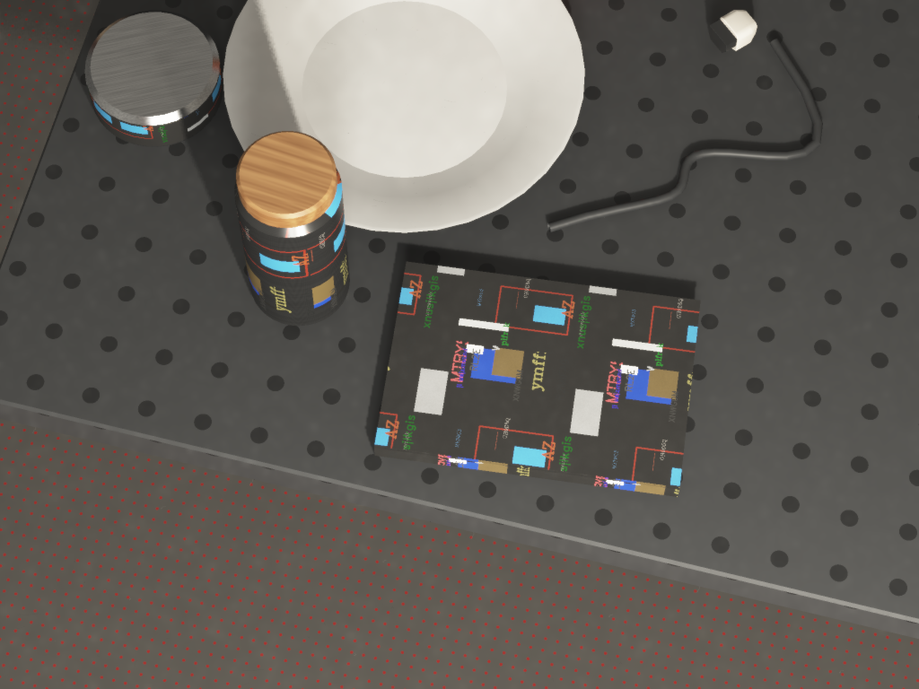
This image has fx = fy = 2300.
Q1. Find the depth of the surface at (392,384). Reply in plain English.
A1. The camera's distance to the surface at (392,384) comes out to 1.38 meters.

Q2. Judge whether the book at (539,379) lies more than 2.7 meters away from the camera.
A2. no

Q3. Estimate the distance from the camera to the plug at (732,30). Reply in plain English.
A3. The picture puts the plug at (732,30) at a depth of 1.48 meters.

Q4. Tell me how far into the scene the surface at (151,580) sits, measured from the camera. Reply in plain English.
A4. In this image, the depth of the surface at (151,580) is roughly 2.03 meters.

Q5. If I'm looking through this camera, how far away is the surface at (661,133)? Reply in plain English.
A5. The camera is separated from the surface at (661,133) by 1.47 meters.

Q6. Does the surface at (137,559) lie farther from the camera than the plate at (412,98)?
A6. yes

